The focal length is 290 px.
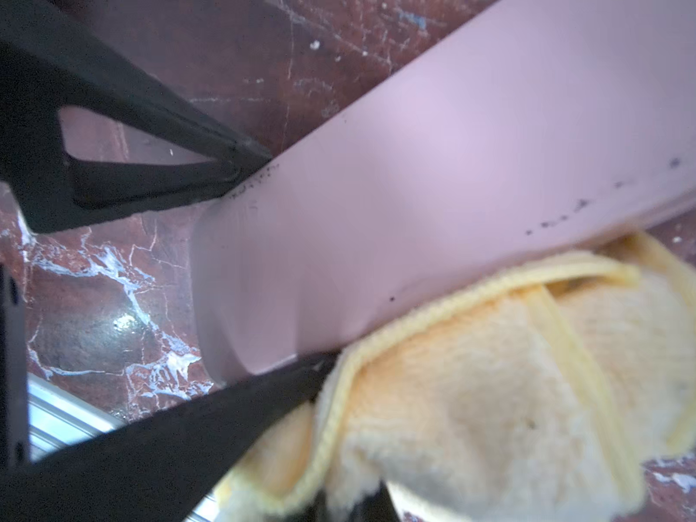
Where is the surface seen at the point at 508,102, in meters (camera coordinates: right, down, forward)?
(0.042, -0.039, 0.080)

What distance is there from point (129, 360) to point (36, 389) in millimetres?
92

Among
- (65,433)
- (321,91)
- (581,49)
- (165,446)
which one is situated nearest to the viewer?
(165,446)

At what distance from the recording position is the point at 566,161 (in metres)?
0.07

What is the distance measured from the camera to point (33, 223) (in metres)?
0.09

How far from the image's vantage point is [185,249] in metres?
0.15

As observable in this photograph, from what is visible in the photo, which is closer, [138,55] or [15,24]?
[15,24]

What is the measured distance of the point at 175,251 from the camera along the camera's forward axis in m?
0.15

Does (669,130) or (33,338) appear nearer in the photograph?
(669,130)

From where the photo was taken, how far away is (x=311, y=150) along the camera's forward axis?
0.327ft

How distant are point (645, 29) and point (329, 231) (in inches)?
3.51

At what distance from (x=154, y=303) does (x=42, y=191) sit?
0.09 metres

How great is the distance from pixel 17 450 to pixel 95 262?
12.4cm

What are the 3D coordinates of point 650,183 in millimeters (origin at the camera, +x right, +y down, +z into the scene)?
(63, -15, 64)

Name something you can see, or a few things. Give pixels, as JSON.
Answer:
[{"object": "yellow fluffy microfibre cloth", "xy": [516, 407]}]

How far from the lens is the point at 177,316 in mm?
164

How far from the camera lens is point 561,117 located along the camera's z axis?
7.4 cm

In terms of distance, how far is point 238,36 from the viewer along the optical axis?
0.393 feet
